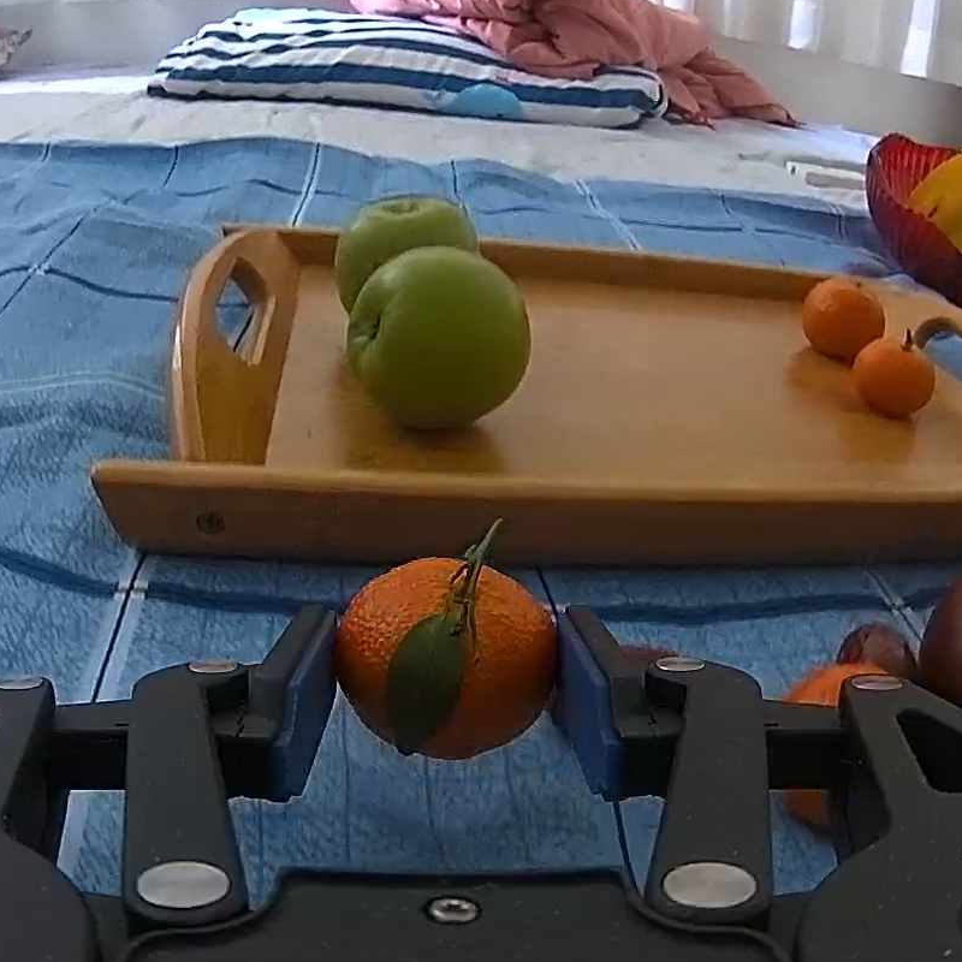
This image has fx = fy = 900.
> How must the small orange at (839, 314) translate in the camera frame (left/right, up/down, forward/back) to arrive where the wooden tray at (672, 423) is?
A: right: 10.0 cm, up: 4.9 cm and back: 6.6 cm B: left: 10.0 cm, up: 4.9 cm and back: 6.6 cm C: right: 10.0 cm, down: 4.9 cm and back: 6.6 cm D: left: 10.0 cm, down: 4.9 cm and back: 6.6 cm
D
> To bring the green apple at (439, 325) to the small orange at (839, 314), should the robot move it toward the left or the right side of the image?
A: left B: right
B
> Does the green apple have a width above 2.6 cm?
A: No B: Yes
B
